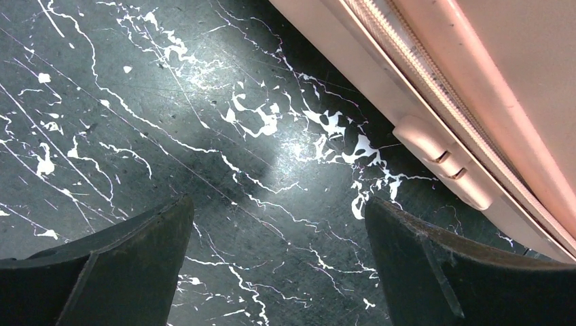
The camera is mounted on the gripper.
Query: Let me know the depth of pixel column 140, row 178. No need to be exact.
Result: 21 centimeters
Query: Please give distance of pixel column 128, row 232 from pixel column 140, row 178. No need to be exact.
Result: 12 centimeters
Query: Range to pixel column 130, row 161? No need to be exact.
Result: 20 centimeters
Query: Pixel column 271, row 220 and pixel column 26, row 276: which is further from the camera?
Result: pixel column 271, row 220
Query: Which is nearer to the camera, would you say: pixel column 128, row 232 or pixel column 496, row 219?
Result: pixel column 128, row 232
